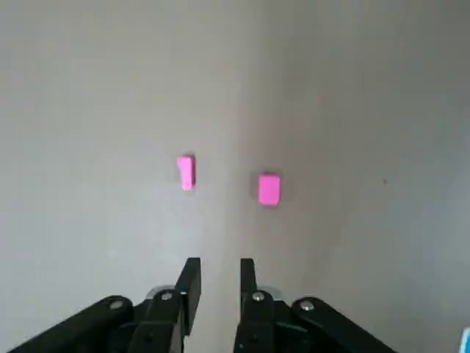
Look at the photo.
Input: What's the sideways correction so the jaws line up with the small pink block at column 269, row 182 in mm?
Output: Right: 44mm.
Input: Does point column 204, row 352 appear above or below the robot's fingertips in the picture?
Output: Below.
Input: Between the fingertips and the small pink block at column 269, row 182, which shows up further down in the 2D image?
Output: The fingertips.
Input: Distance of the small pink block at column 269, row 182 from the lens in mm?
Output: 328mm.
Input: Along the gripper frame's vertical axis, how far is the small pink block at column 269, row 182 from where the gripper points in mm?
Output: Up: 27mm.
